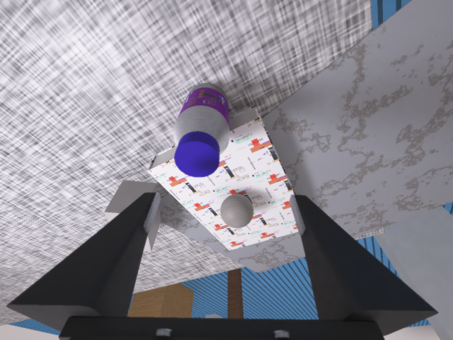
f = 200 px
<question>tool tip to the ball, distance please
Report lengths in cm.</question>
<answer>10.6 cm</answer>
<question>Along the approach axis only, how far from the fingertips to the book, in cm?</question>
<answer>9.1 cm</answer>
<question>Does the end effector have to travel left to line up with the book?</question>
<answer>no</answer>
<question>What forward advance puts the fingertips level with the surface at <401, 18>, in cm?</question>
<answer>12.5 cm</answer>
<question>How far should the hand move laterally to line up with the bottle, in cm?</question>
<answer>1.6 cm left</answer>
